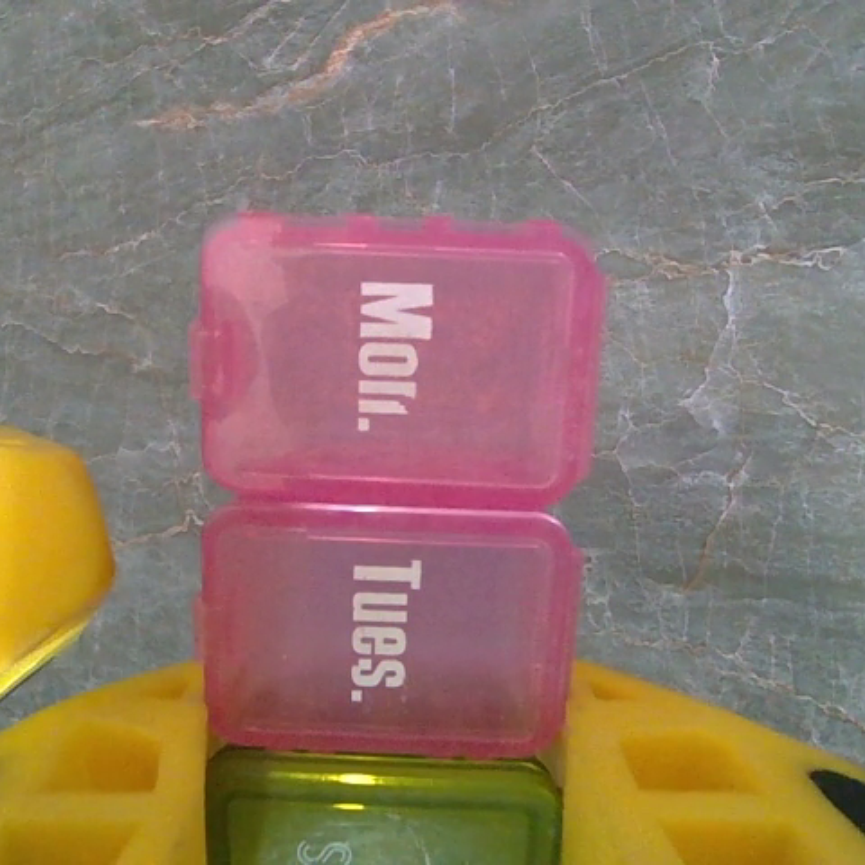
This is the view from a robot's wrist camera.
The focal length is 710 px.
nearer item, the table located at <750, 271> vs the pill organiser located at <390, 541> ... The pill organiser
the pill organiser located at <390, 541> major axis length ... 4.0 cm
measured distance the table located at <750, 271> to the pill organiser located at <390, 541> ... 16.6 cm
